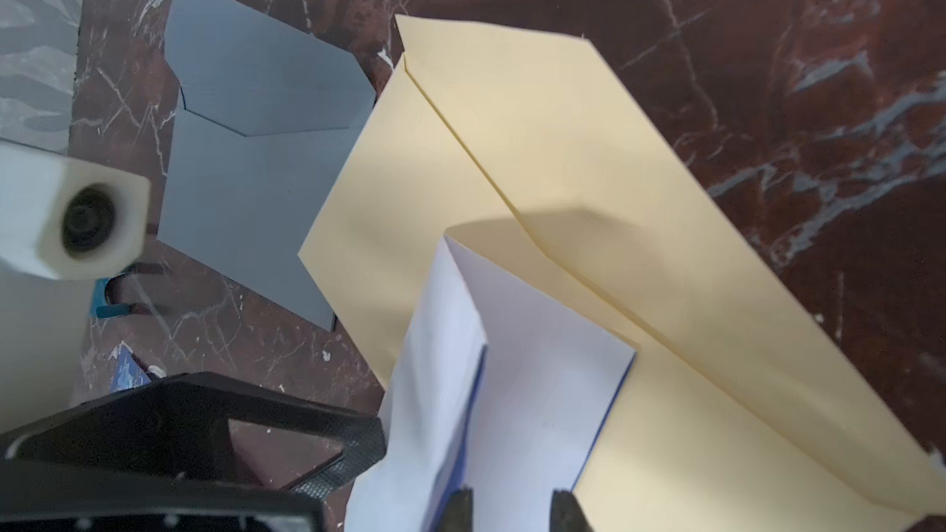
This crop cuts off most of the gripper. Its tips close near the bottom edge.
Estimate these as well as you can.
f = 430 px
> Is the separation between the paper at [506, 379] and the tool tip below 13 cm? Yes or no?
Yes
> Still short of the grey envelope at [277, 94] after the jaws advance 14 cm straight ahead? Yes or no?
Yes
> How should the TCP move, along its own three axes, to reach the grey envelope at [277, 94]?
Left: 13.2 cm, up: 6.1 cm, forward: 19.2 cm
